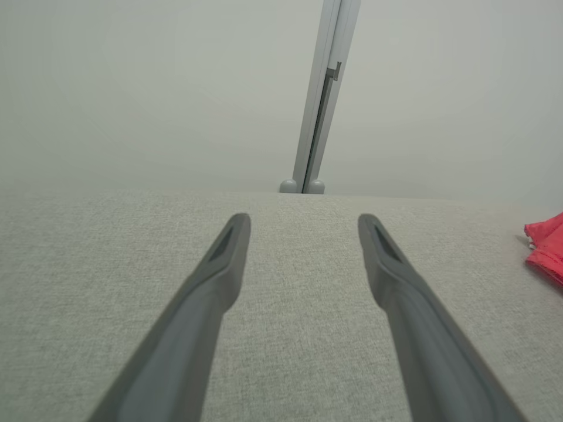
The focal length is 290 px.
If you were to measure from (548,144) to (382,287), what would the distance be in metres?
1.000

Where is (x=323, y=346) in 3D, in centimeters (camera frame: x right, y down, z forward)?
(2.8, 8.8, 18.7)

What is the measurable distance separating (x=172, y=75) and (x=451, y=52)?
0.567m

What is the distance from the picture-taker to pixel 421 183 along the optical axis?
74.4 cm

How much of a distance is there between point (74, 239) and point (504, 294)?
15.10 inches

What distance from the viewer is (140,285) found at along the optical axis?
0.709ft

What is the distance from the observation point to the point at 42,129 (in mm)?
548

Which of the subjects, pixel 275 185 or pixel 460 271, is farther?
pixel 275 185

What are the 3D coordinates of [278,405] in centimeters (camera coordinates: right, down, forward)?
(-0.2, 10.5, 15.6)

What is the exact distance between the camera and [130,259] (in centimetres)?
23.8

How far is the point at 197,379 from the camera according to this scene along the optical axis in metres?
0.066

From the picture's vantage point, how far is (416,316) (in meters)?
0.064

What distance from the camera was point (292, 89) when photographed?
22.37 inches

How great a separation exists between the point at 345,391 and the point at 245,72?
0.533m

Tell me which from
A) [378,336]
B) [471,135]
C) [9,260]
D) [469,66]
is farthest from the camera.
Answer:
[471,135]

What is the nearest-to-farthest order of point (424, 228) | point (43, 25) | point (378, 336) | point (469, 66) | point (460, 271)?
point (378, 336), point (460, 271), point (424, 228), point (43, 25), point (469, 66)

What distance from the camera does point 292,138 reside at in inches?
24.68

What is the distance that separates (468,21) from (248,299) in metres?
0.686

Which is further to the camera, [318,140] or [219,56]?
[318,140]

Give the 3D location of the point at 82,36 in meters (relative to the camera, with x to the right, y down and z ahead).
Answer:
(-0.322, -0.283, 0.475)

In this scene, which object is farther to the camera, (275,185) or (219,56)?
(275,185)

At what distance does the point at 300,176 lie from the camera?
2.260 feet

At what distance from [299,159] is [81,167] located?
0.444m
